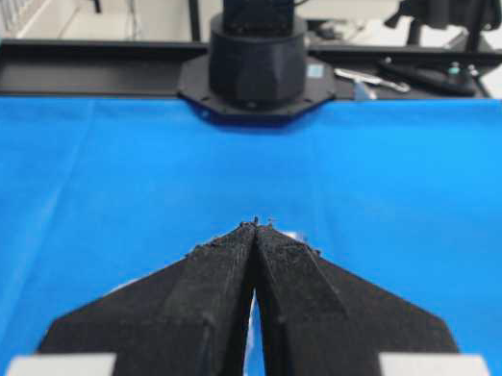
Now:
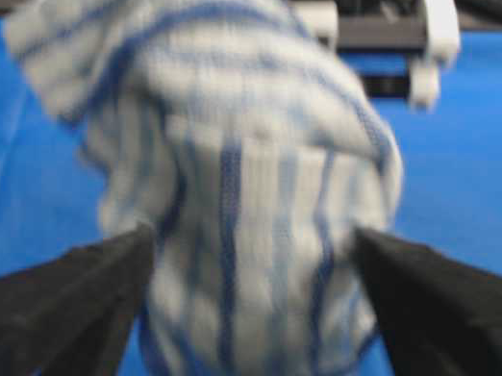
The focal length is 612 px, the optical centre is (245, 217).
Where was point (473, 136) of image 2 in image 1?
[438, 167]
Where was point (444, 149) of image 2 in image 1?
[415, 175]
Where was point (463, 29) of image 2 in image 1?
[426, 100]
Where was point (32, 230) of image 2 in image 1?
[87, 227]
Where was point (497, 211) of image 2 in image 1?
[460, 212]
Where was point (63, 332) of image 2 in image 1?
on the gripper
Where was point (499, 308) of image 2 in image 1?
on the gripper
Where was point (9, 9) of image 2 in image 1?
[66, 94]
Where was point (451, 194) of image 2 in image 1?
[422, 203]
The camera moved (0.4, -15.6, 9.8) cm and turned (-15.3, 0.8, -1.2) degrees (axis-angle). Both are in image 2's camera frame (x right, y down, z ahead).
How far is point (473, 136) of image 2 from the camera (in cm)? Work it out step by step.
Same point in image 1: (438, 167)
Lens distortion: small
With the camera's turn undone = (438, 167) rotated by (15.3, -0.8, 1.2) degrees = (443, 0)
Parallax in y = 0 - 136 = -136 px
Pixels from centre = 0 - 217 = -217 px
Depth = (focal length * move down - pixels from centre * move ahead) / parallax = (612 * (-15.6) - (-217) * 9.8) / (-136) = (-9547.2 - (-2126.6)) / (-136) = -7420.6 / (-136) = 54.6 cm
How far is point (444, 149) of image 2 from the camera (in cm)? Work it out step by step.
Same point in image 1: (415, 175)
Lens distortion: small
With the camera's turn undone = (415, 175) rotated by (15.3, -0.8, 1.2) degrees = (418, 8)
Parallax in y = 8 - 149 = -141 px
Pixels from centre = 8 - 217 = -209 px
Depth = (focal length * move down - pixels from centre * move ahead) / parallax = (612 * (-15.6) - (-209) * 9.8) / (-141) = (-9547.2 - (-2048.2)) / (-141) = -7499 / (-141) = 53.2 cm
